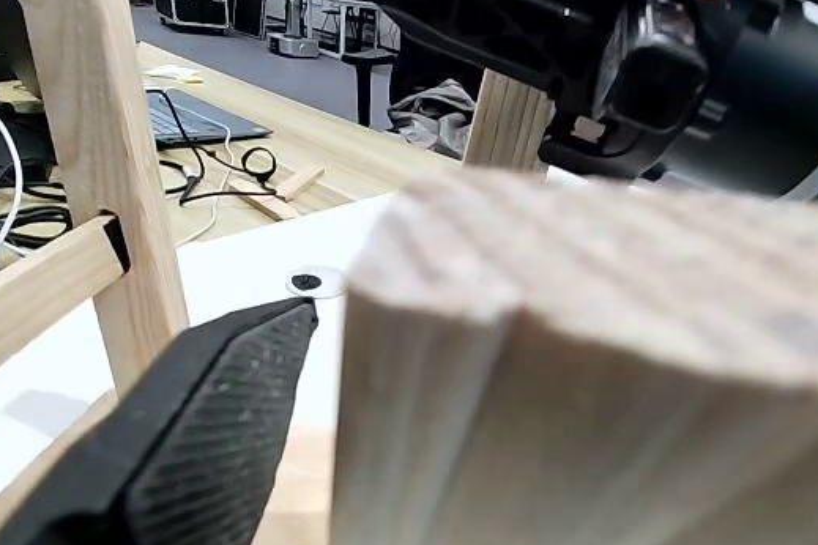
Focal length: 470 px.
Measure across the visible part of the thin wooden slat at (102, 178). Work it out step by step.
Real span: about 3.1 cm
Edges: (66, 186), (157, 167)
Span in pixels = sqrt((157 - 66)^2 + (186 - 167)^2) = 93 px
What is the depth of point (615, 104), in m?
0.107
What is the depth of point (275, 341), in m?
0.078
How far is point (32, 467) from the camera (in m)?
0.254
